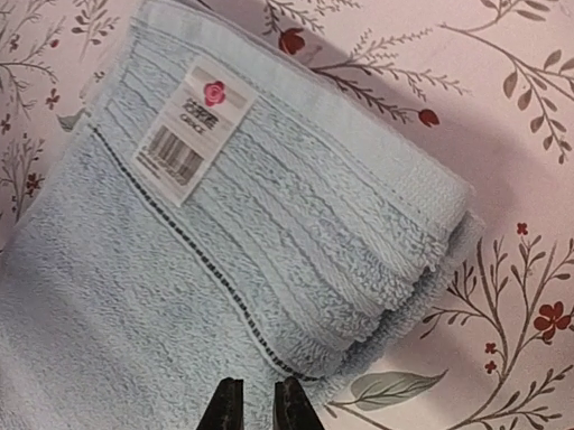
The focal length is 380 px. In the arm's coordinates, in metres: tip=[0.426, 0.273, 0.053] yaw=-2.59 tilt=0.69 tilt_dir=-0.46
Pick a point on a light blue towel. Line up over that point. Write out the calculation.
Light blue towel: at (322, 233)
Where the gripper would land: (257, 392)
Offset right in the picture ≈ 0.013 m
Offset up in the picture ≈ 0.042 m
Picture right, in the arm's axes = (cos(yaw), sin(yaw)) = (cos(-2.59), sin(-2.59)) = (-0.852, -0.524)
Picture up, in the arm's axes = (-sin(yaw), cos(yaw)) = (0.524, -0.852)
Move = offset right · picture right + offset up · picture up = 0.013 · (-0.852, -0.524) + 0.042 · (0.524, -0.852) = (0.011, -0.043) m
New position = tip + move = (0.426, 0.273) + (0.011, -0.043) = (0.437, 0.230) m
Length of the move = √(0.011² + (-0.043)²) = 0.044 m
Lined up before moving (within 0.02 m)? 0.044 ≥ 0.02, so no
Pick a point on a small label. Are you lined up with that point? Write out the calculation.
Small label: at (207, 106)
Where the gripper would land: (257, 392)
Offset right in the picture ≈ -0.026 m
Offset up in the picture ≈ 0.090 m
Picture right, in the arm's axes = (cos(yaw), sin(yaw)) = (cos(-2.59), sin(-2.59)) = (-0.852, -0.524)
Picture up, in the arm's axes = (-sin(yaw), cos(yaw)) = (0.524, -0.852)
Move = offset right · picture right + offset up · picture up = -0.026 · (-0.852, -0.524) + 0.090 · (0.524, -0.852) = (0.069, -0.063) m
New position = tip + move = (0.426, 0.273) + (0.069, -0.063) = (0.495, 0.210) m
Length of the move = √(0.069² + (-0.063)²) = 0.093 m
Lined up (within 0.02 m)? 0.093 ≥ 0.02, so no
